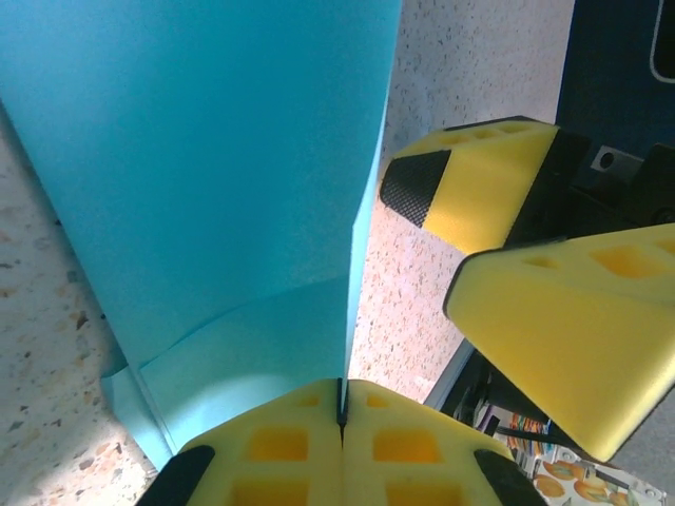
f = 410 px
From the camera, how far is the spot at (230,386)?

10.3cm

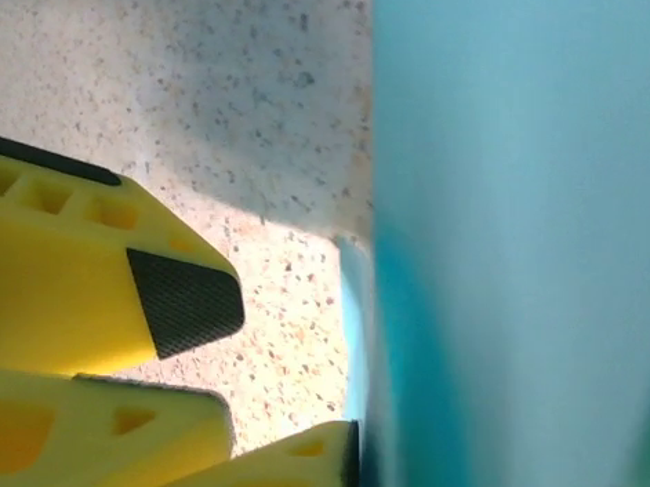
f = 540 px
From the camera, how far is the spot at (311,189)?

12.8cm

